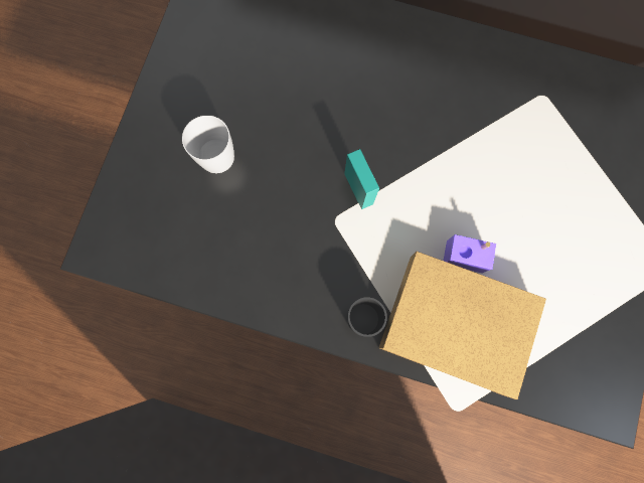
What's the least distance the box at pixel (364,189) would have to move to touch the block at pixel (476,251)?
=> 131mm.
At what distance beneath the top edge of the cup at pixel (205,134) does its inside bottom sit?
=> 75mm.
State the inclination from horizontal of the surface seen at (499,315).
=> 0 deg.
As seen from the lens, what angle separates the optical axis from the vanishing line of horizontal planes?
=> 79 deg.
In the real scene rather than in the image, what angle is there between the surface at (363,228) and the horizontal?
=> 0 deg.
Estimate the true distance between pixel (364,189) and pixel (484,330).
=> 268mm.
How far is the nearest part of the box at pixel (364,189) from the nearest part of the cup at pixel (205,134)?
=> 178mm.
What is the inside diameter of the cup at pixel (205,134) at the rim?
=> 69mm.
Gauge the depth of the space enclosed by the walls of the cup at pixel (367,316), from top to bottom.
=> 72mm.
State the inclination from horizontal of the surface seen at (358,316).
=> 0 deg.
